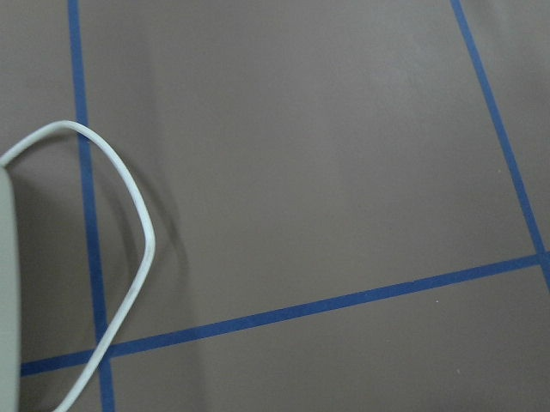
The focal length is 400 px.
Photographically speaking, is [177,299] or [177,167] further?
[177,167]

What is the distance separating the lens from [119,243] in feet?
1.13

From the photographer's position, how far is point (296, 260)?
1.166 ft

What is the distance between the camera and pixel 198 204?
1.176 feet

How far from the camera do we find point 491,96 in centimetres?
41.0

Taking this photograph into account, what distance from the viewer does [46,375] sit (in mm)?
316

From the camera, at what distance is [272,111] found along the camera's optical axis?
385 millimetres

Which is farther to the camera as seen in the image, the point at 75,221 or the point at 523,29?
the point at 523,29

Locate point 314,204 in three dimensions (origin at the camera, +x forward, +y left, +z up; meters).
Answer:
(0.368, -0.036, 0.003)

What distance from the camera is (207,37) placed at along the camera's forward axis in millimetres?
396

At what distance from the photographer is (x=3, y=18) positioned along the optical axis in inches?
15.01

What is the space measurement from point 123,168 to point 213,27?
0.562 ft

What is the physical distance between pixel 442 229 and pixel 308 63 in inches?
8.17

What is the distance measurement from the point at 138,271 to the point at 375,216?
0.704ft

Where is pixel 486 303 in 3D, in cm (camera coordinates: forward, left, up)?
(36.2, -19.3, -8.7)

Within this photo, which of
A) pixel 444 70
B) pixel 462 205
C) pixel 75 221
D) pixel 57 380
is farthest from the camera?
pixel 444 70

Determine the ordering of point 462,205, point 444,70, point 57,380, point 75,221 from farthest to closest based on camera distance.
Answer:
point 444,70, point 462,205, point 75,221, point 57,380

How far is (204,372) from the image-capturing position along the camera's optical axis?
328 millimetres

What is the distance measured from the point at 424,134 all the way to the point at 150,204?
27.0cm

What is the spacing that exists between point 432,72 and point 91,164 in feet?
1.14

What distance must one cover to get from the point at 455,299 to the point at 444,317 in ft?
0.06

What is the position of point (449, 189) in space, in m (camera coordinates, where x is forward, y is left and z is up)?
(0.383, -0.168, 0.018)

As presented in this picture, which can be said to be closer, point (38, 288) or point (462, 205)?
point (38, 288)
